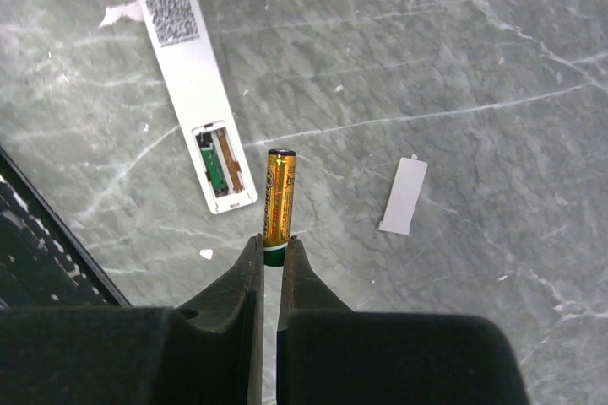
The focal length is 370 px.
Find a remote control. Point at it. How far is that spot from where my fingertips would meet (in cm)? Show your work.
Where the fingertips would meet: at (277, 246), depth: about 14.9 cm
Remote control: at (199, 118), depth: about 24.1 cm
Forward = object depth - fingertip depth = 24.1 - 14.9 = 9.2 cm
Right of the fingertips: about -5.4 cm
Down from the fingertips: about -7.3 cm
Straight-line distance = sqrt(forward^2 + right^2 + down^2) = sqrt(9.2^2 + (-5.4)^2 + (-7.3)^2) = 12.9 cm
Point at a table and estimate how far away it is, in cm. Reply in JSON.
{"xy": [518, 100], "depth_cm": 29.2}
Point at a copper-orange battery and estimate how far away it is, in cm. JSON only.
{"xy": [278, 198], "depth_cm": 12.9}
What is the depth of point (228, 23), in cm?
24.9
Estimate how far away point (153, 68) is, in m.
0.249
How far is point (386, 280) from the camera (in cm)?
31.4
